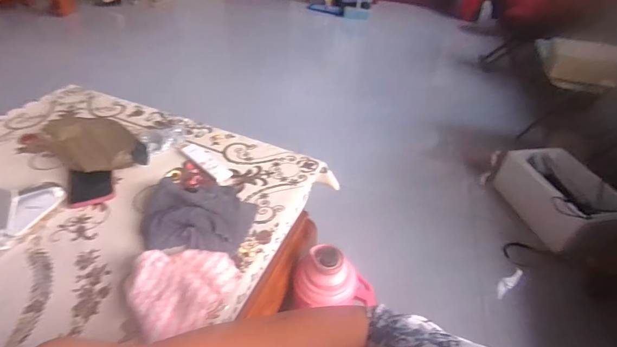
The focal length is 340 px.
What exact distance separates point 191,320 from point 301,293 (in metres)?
0.338

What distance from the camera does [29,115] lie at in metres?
0.851

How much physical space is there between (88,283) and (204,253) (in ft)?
0.584

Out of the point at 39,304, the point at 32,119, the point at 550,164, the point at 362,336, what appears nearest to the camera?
the point at 362,336

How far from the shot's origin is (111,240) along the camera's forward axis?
0.580 meters

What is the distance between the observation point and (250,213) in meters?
0.630

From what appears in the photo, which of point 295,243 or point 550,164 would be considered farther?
point 550,164

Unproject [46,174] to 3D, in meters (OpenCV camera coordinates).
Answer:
(-0.528, 0.002, 0.683)

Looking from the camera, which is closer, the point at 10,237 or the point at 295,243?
the point at 10,237

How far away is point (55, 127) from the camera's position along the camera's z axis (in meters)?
0.711

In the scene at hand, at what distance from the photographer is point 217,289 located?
509 millimetres

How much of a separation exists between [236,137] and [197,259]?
0.371m

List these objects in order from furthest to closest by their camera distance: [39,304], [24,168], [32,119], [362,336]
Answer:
[32,119]
[24,168]
[39,304]
[362,336]

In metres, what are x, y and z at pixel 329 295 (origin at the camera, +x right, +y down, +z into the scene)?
(0.046, 0.264, 0.733)

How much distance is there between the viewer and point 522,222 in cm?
149.1

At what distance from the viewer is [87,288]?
1.677ft

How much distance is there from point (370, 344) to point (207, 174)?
49.7 cm

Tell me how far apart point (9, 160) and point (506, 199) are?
176.7 centimetres

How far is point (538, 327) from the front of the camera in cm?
138.8

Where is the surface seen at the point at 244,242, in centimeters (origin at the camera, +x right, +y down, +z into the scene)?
(-11.2, 12.1, 59.5)

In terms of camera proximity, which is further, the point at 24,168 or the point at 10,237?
the point at 24,168

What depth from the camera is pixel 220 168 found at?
729mm

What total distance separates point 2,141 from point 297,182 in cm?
67.8
